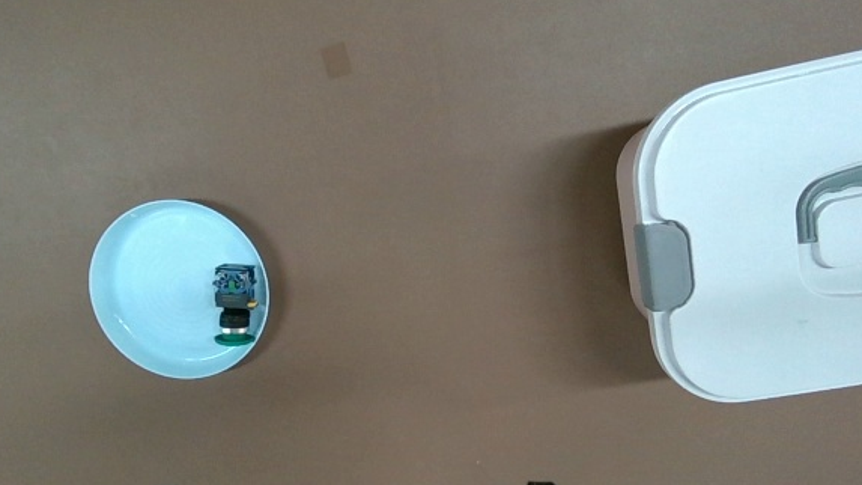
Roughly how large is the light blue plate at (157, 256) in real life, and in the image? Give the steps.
Actual size ~ 18.6 cm
Opposite edges: (113, 223), (244, 354)
Size in pixels = sqrt((244 - 113)**2 + (354 - 223)**2) = 185 px
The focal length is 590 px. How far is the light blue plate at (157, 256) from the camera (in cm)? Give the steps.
Depth = focal length * actual size / size in pixels = 590 * 18.6 / 185 = 59.3 cm
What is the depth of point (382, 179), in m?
0.569
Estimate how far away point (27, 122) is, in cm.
57.8
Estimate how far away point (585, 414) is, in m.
0.606
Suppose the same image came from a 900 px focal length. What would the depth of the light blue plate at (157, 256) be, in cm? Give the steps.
Depth = focal length * actual size / size in pixels = 900 * 18.6 / 185 = 90.5 cm
